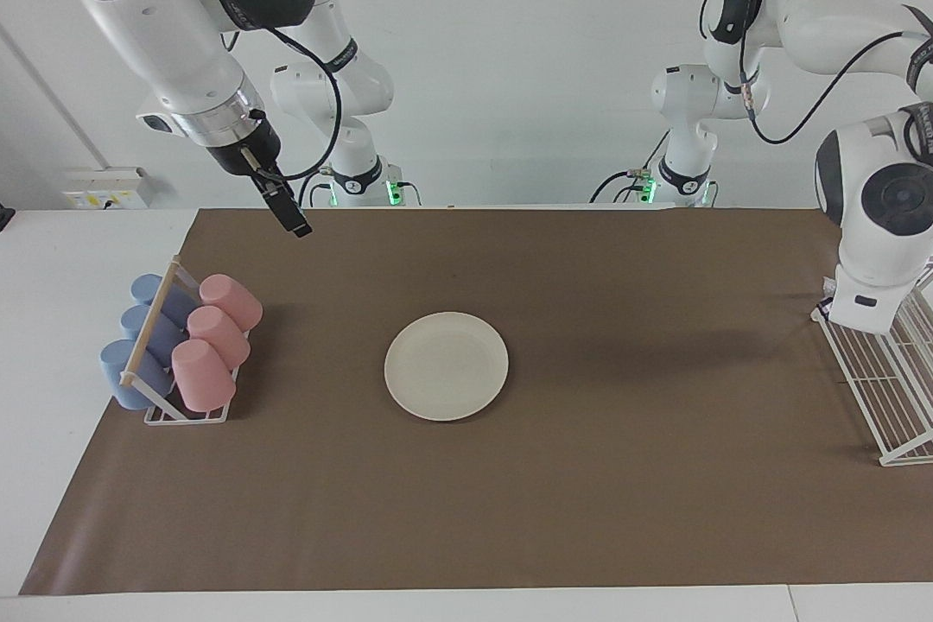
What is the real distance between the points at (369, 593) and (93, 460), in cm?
52.5
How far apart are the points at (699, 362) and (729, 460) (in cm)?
19.3
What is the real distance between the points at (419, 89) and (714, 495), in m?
1.43
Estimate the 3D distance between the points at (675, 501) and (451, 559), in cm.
36.7
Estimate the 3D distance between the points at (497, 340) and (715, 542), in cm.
49.8
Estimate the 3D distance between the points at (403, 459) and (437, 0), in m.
1.25
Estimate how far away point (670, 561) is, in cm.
80.8
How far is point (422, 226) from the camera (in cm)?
120.8
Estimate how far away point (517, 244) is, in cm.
118.2
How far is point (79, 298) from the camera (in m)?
1.07
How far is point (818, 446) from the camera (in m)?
0.92
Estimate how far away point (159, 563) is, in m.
0.79
